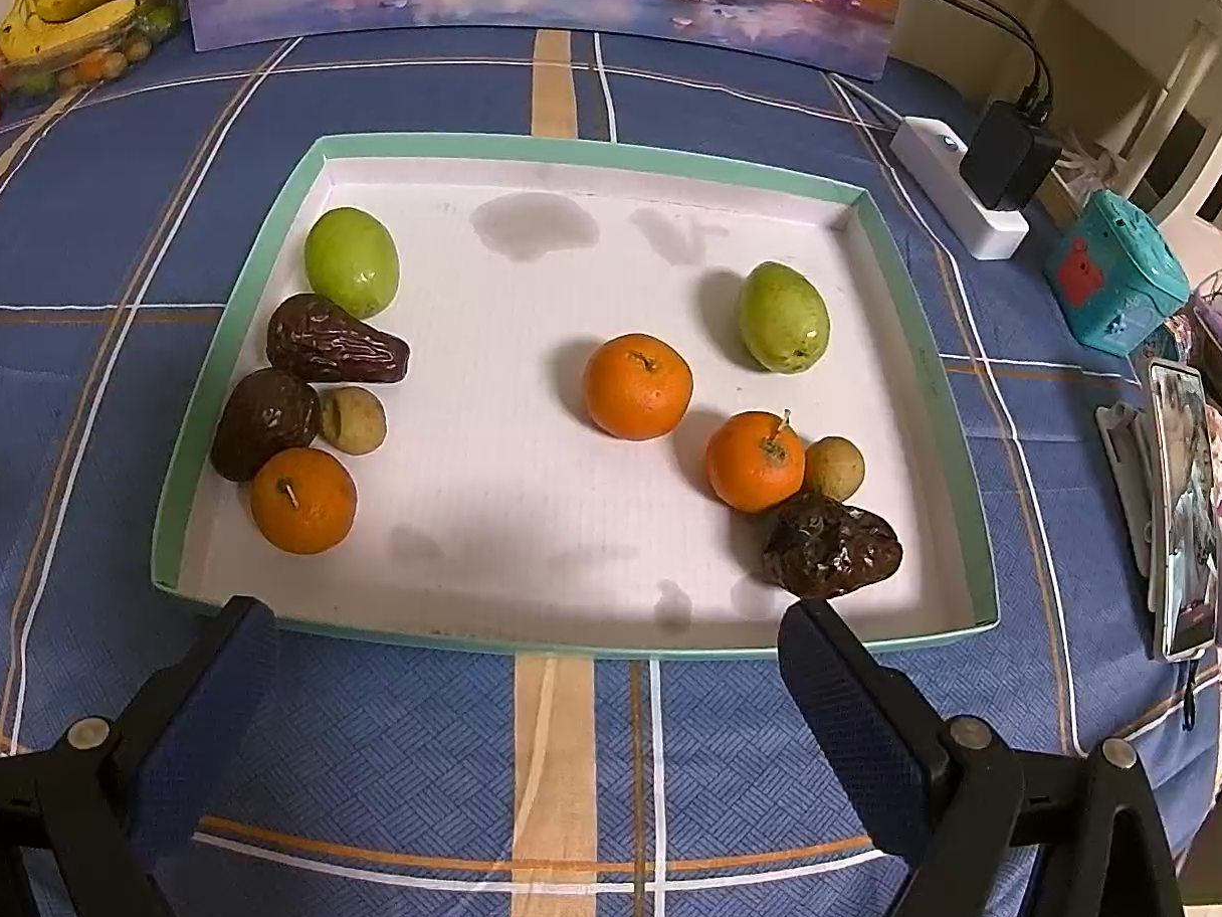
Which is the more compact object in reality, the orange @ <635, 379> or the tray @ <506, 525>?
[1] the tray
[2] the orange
[2]
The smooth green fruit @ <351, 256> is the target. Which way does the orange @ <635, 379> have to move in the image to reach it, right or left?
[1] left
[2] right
[1]
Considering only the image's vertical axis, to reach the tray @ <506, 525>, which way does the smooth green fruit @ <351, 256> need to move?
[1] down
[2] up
[1]
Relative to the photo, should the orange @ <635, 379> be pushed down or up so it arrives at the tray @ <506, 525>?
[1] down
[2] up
[1]
